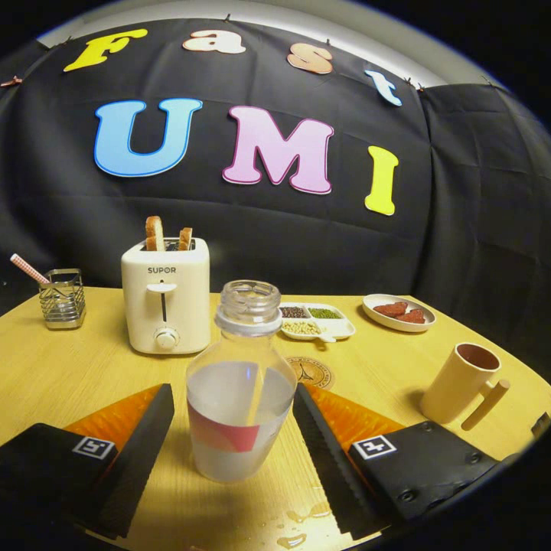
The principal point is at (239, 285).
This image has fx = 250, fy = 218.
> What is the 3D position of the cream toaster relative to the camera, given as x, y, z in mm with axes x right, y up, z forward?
(-94, 16, 297)
